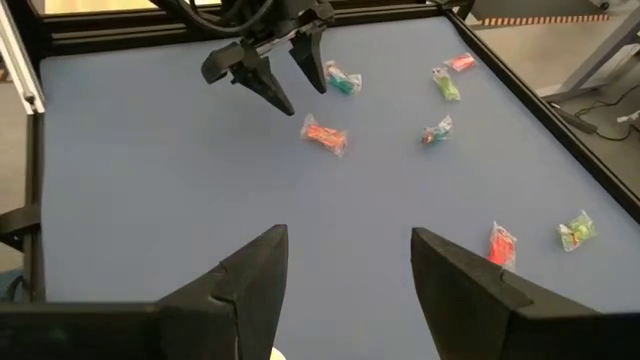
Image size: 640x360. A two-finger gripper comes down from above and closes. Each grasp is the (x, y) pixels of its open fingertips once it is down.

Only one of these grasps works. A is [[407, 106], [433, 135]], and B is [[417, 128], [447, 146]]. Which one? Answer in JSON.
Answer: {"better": "B", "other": "finger_hits_object"}

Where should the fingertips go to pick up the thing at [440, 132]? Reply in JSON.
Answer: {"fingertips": [[418, 122], [448, 151]]}

